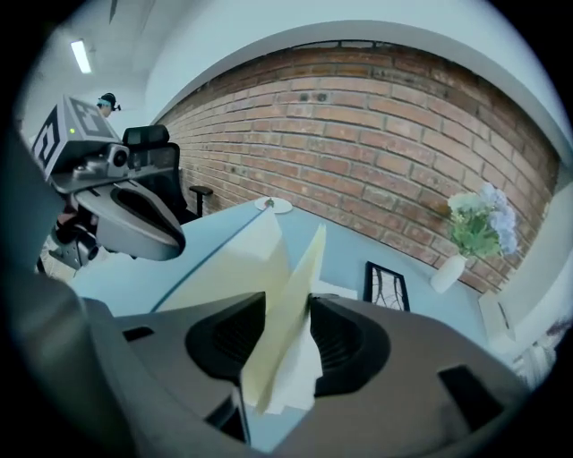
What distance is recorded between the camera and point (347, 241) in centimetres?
40.8

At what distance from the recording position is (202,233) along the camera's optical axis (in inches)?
13.49

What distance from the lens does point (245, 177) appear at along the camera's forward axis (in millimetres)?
683

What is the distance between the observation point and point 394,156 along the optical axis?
1.054 feet

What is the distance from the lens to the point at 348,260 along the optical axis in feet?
1.094

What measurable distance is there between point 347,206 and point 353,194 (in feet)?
0.152

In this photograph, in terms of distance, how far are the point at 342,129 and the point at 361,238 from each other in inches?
14.85

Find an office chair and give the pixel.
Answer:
(157, 171)

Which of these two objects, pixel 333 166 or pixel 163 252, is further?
pixel 333 166

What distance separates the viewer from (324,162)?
0.448 meters

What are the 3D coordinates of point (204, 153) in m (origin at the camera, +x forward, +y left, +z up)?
(0.827, 0.598, 0.538)

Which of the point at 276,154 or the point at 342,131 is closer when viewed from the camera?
the point at 342,131

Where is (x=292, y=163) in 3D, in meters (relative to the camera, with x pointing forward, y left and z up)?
(0.515, -0.022, 0.258)

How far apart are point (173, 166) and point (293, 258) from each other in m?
1.172

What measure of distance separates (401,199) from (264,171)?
0.560m

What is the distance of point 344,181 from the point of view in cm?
43.6

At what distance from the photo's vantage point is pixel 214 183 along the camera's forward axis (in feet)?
2.856

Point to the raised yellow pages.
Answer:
(269, 269)

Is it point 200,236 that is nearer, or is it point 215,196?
point 200,236
